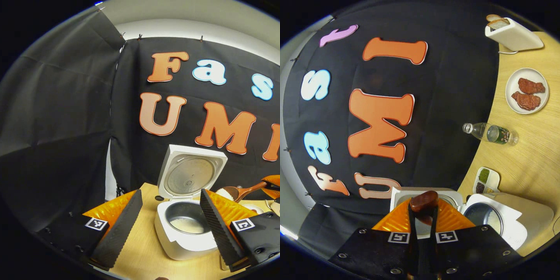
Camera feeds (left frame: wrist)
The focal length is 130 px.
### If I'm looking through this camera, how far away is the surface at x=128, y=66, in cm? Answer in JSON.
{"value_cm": 86.9}

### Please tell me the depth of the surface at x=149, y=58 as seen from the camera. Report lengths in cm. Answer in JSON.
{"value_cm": 78.0}

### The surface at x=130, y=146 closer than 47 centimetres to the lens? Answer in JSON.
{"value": false}

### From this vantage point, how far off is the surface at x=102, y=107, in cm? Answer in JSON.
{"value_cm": 83.7}

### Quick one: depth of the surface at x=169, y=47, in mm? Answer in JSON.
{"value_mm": 702}

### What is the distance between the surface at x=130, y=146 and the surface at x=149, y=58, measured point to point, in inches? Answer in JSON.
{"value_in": 32.6}

